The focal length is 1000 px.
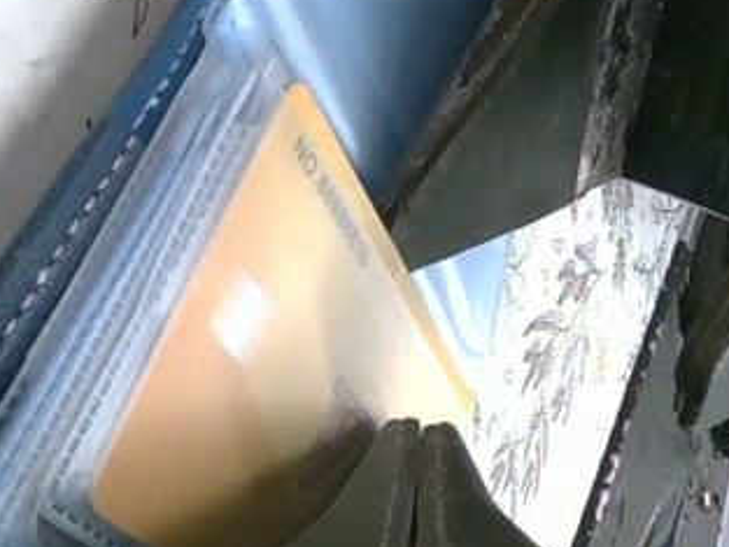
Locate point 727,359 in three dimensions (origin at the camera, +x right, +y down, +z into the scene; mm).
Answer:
(43, 10, 115)

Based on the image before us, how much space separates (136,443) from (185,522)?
1.2 cm

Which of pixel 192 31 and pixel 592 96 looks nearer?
pixel 192 31

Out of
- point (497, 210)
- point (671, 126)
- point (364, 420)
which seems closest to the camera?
point (364, 420)

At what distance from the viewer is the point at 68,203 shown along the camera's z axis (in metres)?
0.11

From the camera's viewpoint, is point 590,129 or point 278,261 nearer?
point 278,261

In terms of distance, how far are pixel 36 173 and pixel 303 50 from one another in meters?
0.04

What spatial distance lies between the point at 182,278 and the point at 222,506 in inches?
1.03

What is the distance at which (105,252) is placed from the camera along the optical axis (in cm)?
10.3

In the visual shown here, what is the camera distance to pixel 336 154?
133 millimetres

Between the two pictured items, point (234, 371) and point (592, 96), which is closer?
point (234, 371)

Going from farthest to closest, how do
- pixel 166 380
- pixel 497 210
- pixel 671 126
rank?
pixel 671 126, pixel 497 210, pixel 166 380

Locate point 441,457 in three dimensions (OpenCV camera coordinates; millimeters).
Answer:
(10, 23, 122)

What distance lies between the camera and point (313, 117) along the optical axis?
12.8 centimetres

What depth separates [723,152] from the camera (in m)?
0.19

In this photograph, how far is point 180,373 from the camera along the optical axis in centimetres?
10.7

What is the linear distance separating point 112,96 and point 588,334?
0.18m

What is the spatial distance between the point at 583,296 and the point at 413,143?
0.419ft

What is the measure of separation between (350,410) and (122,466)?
0.04 metres

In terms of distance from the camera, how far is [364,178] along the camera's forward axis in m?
0.14

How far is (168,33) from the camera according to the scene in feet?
0.41

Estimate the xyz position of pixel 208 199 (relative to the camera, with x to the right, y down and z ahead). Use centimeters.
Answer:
(-1.7, -0.8, 11.2)

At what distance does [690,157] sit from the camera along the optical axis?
0.19m
